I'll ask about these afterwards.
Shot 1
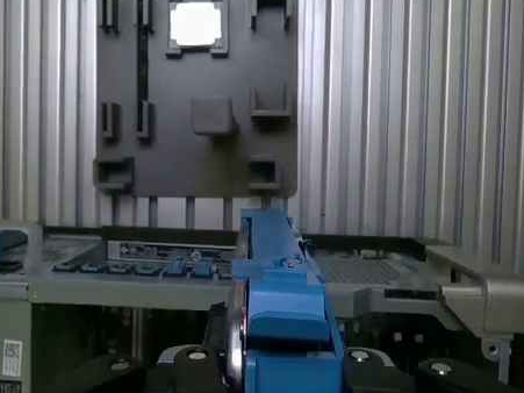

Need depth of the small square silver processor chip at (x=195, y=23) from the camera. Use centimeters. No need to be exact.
about 44 cm
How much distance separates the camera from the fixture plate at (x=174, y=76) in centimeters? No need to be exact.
about 46 cm
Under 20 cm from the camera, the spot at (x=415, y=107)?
no
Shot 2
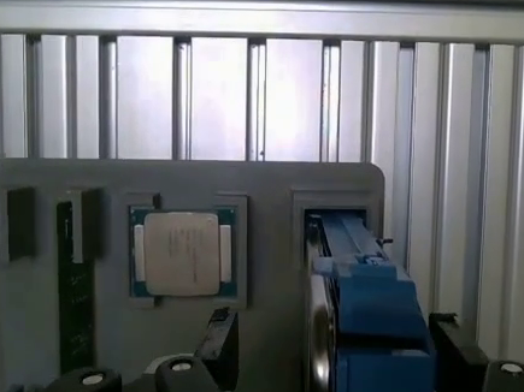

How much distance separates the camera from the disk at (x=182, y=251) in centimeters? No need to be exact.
about 24 cm
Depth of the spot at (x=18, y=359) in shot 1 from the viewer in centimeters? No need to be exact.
about 31 cm
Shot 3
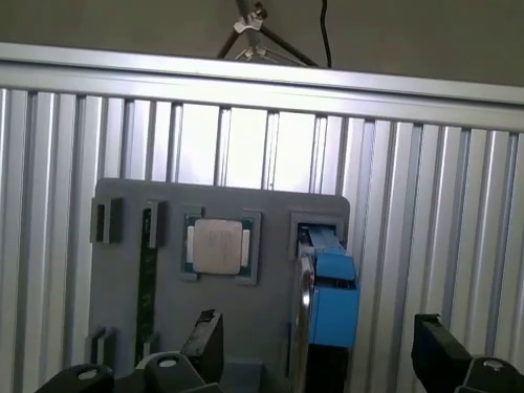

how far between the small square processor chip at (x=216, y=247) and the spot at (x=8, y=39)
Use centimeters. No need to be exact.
about 115 cm
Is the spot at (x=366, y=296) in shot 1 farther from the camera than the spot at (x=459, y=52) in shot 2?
yes
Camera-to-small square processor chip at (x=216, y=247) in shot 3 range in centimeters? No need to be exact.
about 32 cm
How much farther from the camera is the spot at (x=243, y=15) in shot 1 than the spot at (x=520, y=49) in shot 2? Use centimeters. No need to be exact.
22 cm
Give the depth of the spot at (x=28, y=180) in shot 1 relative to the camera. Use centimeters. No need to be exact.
about 46 cm
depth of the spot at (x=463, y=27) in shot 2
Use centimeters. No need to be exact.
about 24 cm
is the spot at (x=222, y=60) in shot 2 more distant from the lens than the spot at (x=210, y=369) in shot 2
yes
